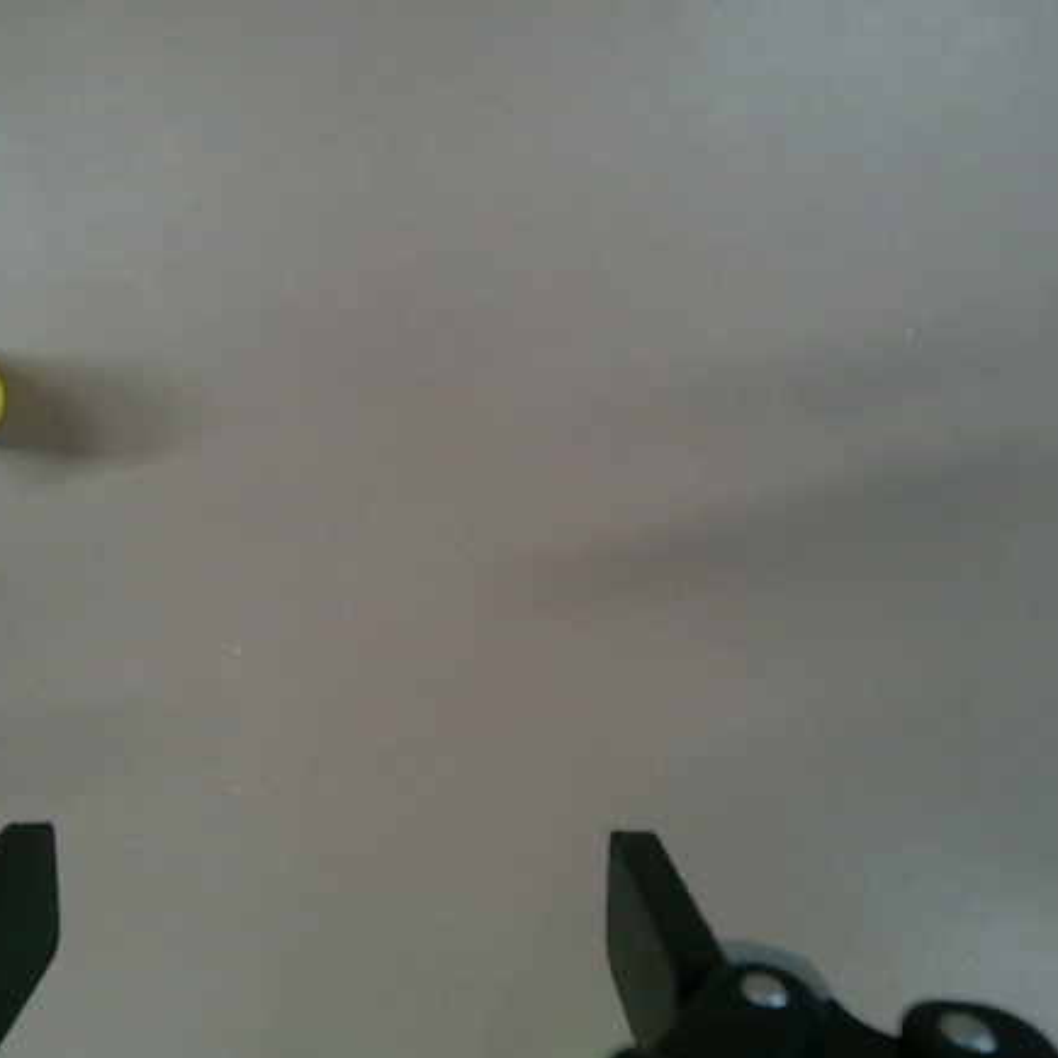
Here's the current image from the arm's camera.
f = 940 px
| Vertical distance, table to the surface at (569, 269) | 0.0 cm. |
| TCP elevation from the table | 32.4 cm. |
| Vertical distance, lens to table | 46.7 cm. |
